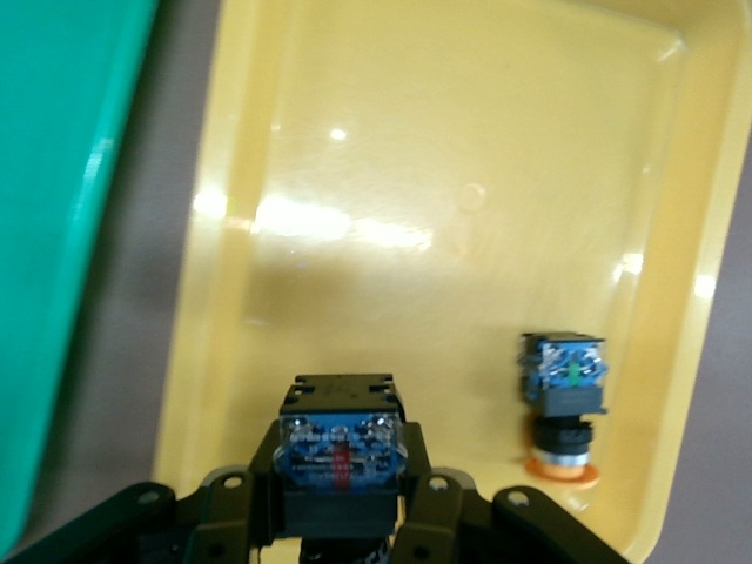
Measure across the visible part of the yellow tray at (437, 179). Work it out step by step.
Real size ≈ 26.2 cm
Edge pixels: (194, 207), (714, 284)
Apparent size = √((714 - 194)² + (284 - 207)²) = 526 px
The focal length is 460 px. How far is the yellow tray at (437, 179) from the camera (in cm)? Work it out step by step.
Distance = focal length × real size / apparent size = 460 × 26.2 / 526 = 22.9 cm
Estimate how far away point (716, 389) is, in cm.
28.0
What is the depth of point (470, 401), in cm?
25.3
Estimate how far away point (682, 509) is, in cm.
28.3
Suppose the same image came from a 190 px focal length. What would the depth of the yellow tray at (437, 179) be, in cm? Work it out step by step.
Distance = focal length × real size / apparent size = 190 × 26.2 / 526 = 9.5 cm
